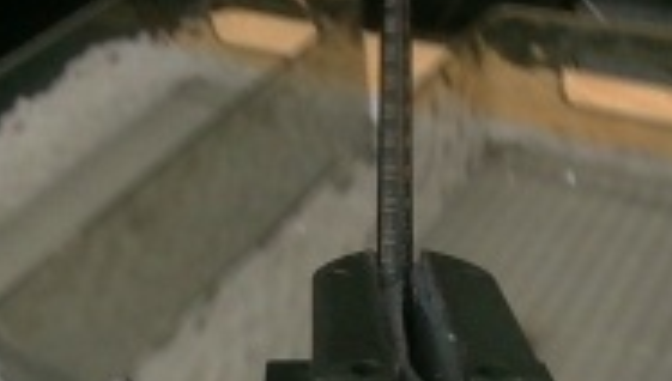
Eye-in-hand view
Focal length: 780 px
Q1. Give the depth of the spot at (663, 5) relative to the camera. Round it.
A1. 184 centimetres.

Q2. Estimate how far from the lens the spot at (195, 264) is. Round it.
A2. 36 centimetres.

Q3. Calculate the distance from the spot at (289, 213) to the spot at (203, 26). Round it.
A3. 17 centimetres.

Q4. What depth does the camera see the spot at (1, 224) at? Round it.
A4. 44 centimetres.

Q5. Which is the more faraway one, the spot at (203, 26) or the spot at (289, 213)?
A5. The spot at (203, 26).

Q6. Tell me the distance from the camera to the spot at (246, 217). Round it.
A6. 38 centimetres.

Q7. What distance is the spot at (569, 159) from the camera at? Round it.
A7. 40 centimetres.

